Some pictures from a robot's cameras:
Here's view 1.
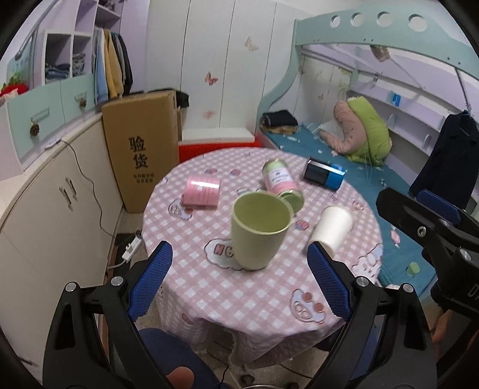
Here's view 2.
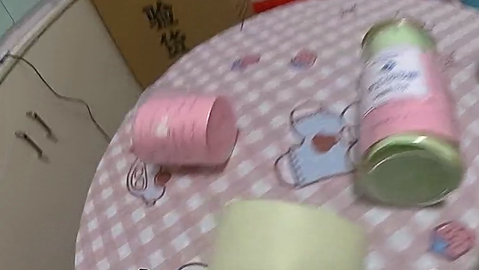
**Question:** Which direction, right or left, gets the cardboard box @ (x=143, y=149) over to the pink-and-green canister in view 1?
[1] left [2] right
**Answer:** 2

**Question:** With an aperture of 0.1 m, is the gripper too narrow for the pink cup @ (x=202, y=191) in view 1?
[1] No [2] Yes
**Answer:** 1

